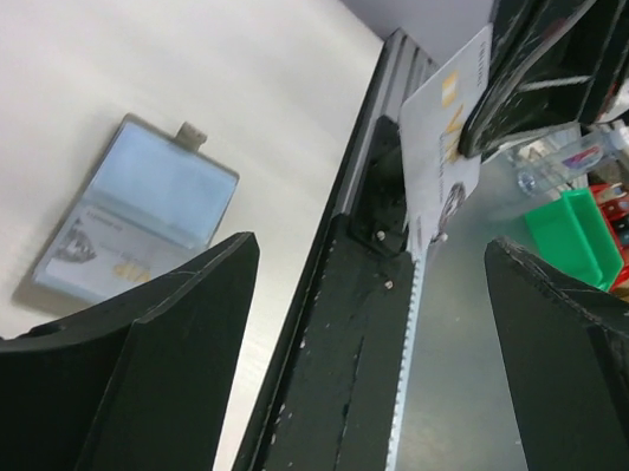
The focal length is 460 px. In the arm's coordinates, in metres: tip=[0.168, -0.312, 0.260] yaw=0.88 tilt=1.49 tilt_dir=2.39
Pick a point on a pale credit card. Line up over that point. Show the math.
Pale credit card: at (439, 176)
Where the gripper would land: (138, 374)
Error right in the image ≈ 0.028 m
Error up in the image ≈ 0.036 m
Image right, in the arm's axes = (cos(yaw), sin(yaw)) = (cos(0.88), sin(0.88)) = (0.637, 0.771)
Image up, in the arm's axes = (-sin(yaw), cos(yaw)) = (-0.771, 0.637)
Move = error right × image right + error up × image up = 0.028 × (0.637, 0.771) + 0.036 × (-0.771, 0.637) = (-0.010, 0.045) m
New position = tip + move = (0.168, -0.312) + (-0.010, 0.045) = (0.158, -0.267) m
Length of the move = √((-0.010)² + 0.045²) = 0.046 m
Lined up already (within 0.02 m)? 0.046 ≥ 0.02, so no
